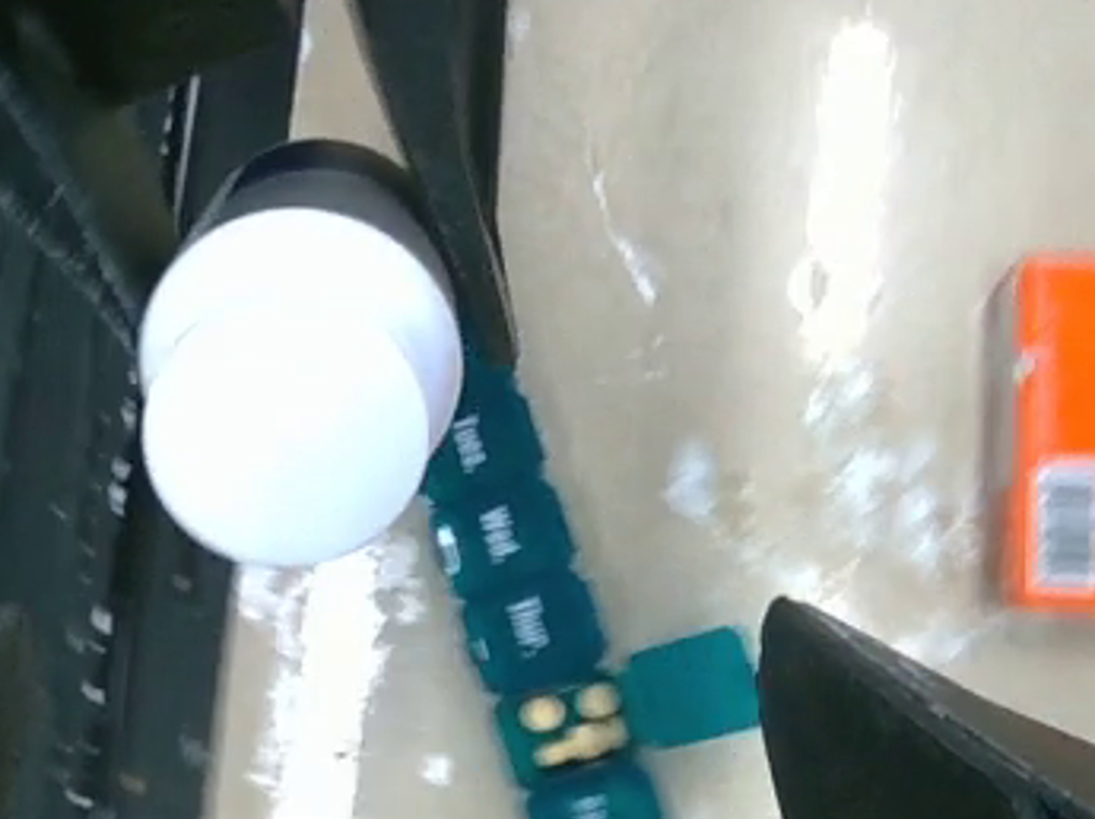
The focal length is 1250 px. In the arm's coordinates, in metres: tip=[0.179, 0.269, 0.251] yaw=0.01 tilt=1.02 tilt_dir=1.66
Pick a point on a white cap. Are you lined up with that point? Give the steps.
White cap: pixel (303, 341)
Where the gripper would land if lowered straight down: (496, 647)
Offset right in the image: about -0.014 m
Offset up in the image: about 0.038 m
Image right, in the arm's axes = (cos(yaw), sin(yaw)) = (cos(0.01), sin(0.01)) = (1.000, 0.010)
Image up, in the arm's axes = (-sin(yaw), cos(yaw)) = (-0.010, 1.000)
Move = offset right * image right + offset up * image up = -0.014 * (1.000, 0.010) + 0.038 * (-0.010, 1.000) = (-0.014, 0.038) m
Target = tip + move = (0.179, 0.269) + (-0.014, 0.038) = (0.165, 0.307) m
Length of the move = sqrt((-0.014)^2 + 0.038^2) = 0.040 m
Lined up (within 0.02 m)? 0.040 >= 0.02, so no
